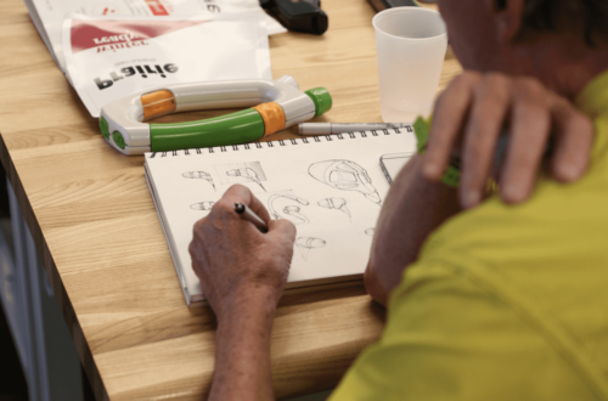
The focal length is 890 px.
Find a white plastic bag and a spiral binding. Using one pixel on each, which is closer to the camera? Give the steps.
White plastic bag: at (162, 54), depth: about 103.1 cm
Spiral binding: at (282, 142), depth: about 89.0 cm
Comparison: 89.0 < 103.1
Closer to the camera: spiral binding
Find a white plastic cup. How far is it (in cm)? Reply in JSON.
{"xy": [409, 61], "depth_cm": 93.4}
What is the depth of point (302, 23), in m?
1.145
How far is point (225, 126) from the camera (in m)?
0.898
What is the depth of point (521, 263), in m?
0.533
